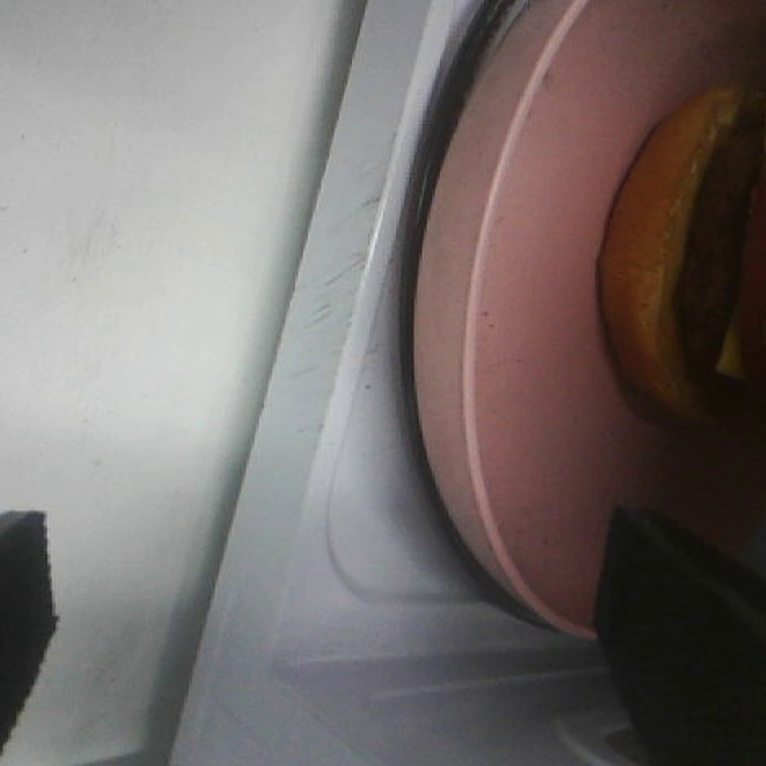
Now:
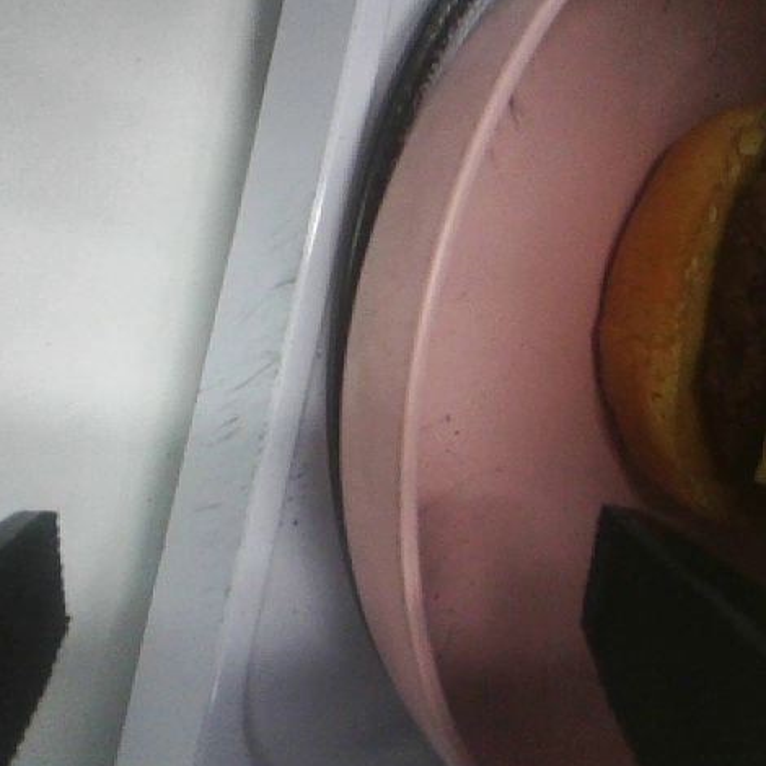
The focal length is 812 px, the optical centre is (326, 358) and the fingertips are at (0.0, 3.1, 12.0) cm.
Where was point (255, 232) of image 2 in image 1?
[344, 166]
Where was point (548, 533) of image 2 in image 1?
[558, 413]
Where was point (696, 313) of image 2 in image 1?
[677, 242]
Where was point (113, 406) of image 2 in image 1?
[228, 299]
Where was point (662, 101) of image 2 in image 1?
[660, 78]
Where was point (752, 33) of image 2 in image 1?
[731, 27]
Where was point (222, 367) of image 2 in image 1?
[316, 268]
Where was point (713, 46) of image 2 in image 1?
[700, 36]
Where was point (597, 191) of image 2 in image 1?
[608, 141]
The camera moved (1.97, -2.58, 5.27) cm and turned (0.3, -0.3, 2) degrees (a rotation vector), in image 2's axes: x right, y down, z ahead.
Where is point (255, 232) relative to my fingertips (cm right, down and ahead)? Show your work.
Match in image 1: (344, 166)
Lens distortion: small
With the camera's turn undone = (344, 166) rotated by (-0.3, 0.3, -2) degrees = (342, 170)
Shift in x = 342 − 255 = 87 px
Pixels from centre = 342 − 326 = 16 px
Depth = (focal length × move right − pixels from centre × move ahead) / shift = (812 × 1.97 − 16 × 5.27) / 87 = (1599.64 − 84.32) / 87 = 1515.32 / 87 = 17.4 cm
Right of the camera = (x − centre x) × depth / focal length = (255 − 326) × 17.4 / 812 = -1.5 cm
Down from the camera = (y − centre y) × depth / focal length = (232 − 358) × 17.4 / 812 = -2.7 cm
Offset = (right, down, depth) − fingertips = (-1.5, -2.7, 17.4) − (0.0, 3.1, 12.0) = (-1.5, -5.8, 5.4) cm
Would closing now pinch that exact spot? no
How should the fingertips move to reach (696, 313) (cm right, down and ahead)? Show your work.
Match in image 1: (677, 242)
Lens distortion: small
With the camera's turn undone = (677, 242) rotated by (-0.3, 0.3, -2) degrees = (678, 234)
Shift in y = 234 − 313 = -79 px
Pixels from centre = 234 − 358 = -124 px
Depth = (focal length × move down − pixels from centre × move ahead) / shift = (812 × (-2.58) − (-124) × 5.27) / (-79) = (-2094.96 − (-653.48)) / (-79) = -1441.48 / (-79) = 18.2 cm
Right of the camera = (x − centre x) × depth / focal length = (696 − 326) × 18.2 / 812 = 8.3 cm
Down from the camera = (y − centre y) × depth / focal length = (313 − 358) × 18.2 / 812 = -1.0 cm
Offset = (right, down, depth) − fingertips = (8.3, -1.0, 18.2) − (0.0, 3.1, 12.0) = (8.3, -4.1, 6.2) cm
Would closing now pinch that exact spot? no
